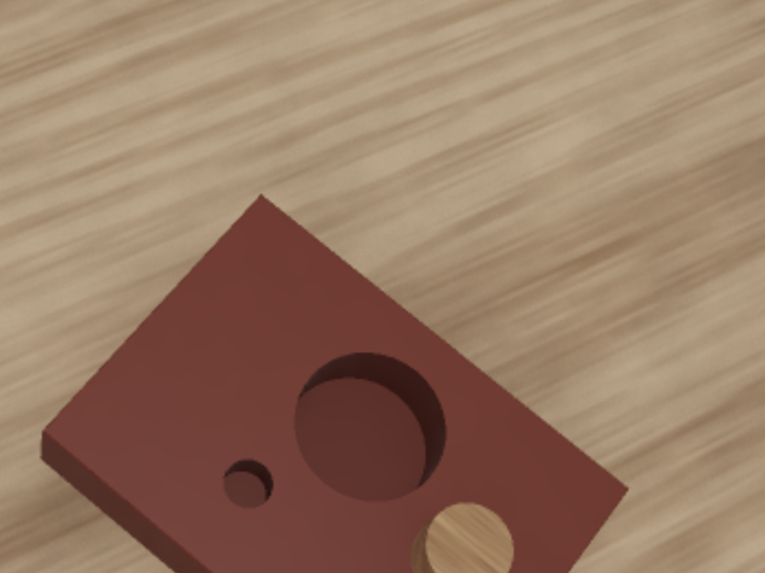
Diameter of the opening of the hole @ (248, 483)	0.015 meters
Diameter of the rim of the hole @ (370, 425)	0.049 meters
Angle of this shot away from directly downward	25 deg
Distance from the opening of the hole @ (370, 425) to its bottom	0.027 meters
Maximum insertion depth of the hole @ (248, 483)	0.015 meters
